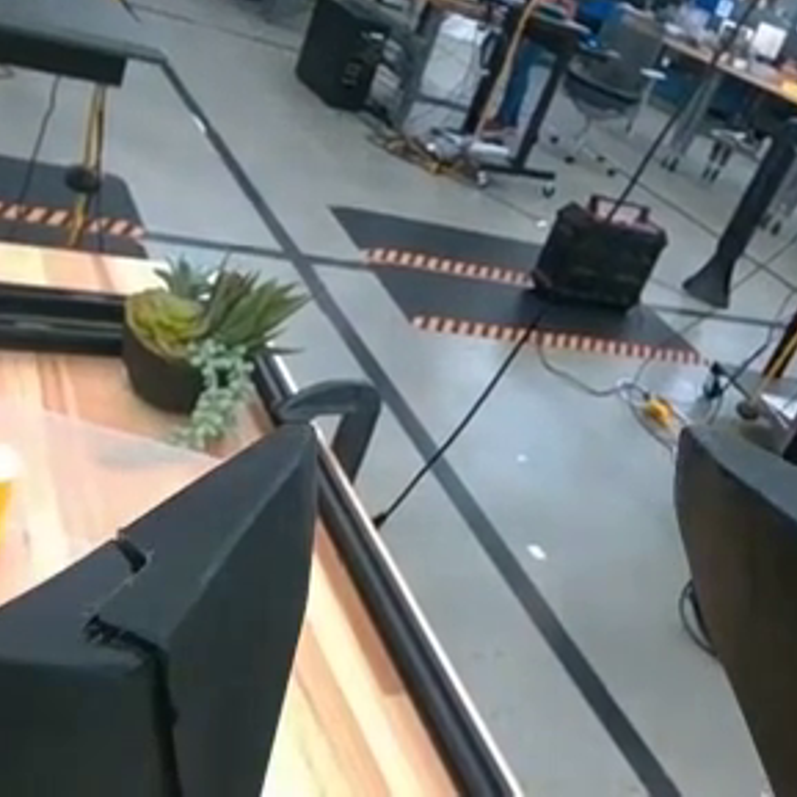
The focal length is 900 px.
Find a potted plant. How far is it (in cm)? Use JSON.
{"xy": [205, 318], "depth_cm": 69.9}
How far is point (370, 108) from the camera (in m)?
5.272
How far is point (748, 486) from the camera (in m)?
0.088
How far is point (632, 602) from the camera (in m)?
2.166
